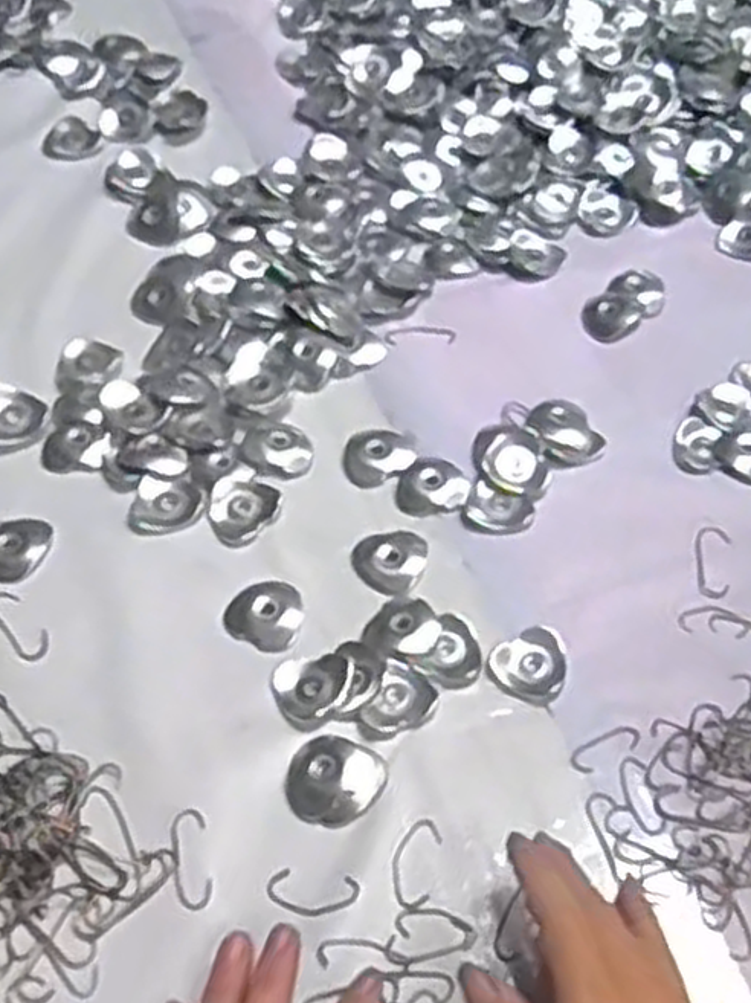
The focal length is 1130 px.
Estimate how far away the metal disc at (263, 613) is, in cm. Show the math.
Endpoints: (222, 617), (303, 617)
True span ≈ 3.9 cm
Apparent span = 303 - 222 = 81 px
Distance = focal length · true span / apparent span = 1130 · 3.9 / 81 = 54.4 cm
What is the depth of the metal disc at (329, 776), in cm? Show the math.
Endpoints: (285, 780), (387, 780)
True span ≈ 4.5 cm
Apparent span = 387 - 285 = 102 px
Distance = focal length · true span / apparent span = 1130 · 4.5 / 102 = 49.9 cm
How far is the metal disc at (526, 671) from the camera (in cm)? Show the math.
Endpoints: (484, 666), (567, 666)
True span ≈ 3.9 cm
Apparent span = 567 - 484 = 83 px
Distance = focal length · true span / apparent span = 1130 · 3.9 / 83 = 53.1 cm
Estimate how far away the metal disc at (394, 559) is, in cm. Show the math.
Endpoints: (351, 562), (426, 562)
True span ≈ 3.8 cm
Apparent span = 426 - 351 = 75 px
Distance = focal length · true span / apparent span = 1130 · 3.8 / 75 = 57.3 cm
